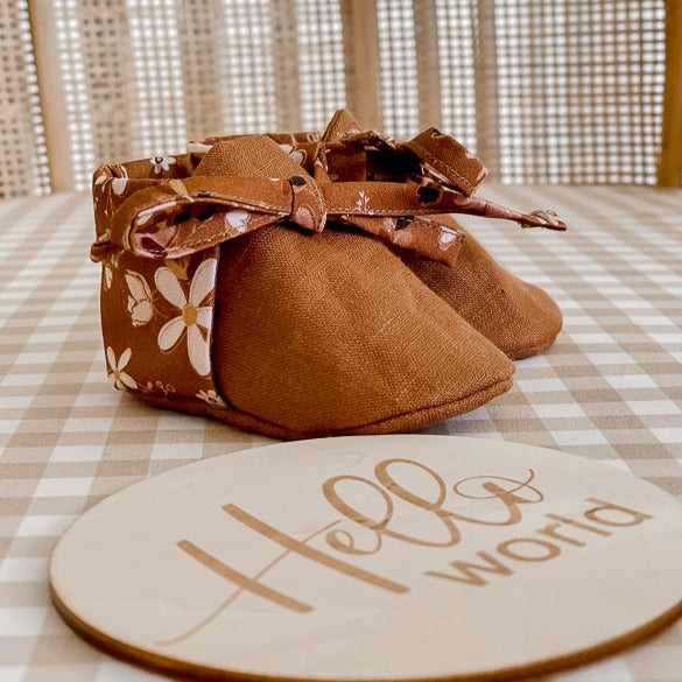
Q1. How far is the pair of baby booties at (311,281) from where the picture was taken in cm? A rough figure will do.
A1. about 38 cm

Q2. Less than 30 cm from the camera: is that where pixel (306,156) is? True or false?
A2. false

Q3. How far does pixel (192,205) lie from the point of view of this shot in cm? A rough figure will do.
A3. about 38 cm

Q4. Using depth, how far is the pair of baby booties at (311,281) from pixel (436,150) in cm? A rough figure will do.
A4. about 5 cm

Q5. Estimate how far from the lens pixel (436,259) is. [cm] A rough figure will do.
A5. about 42 cm

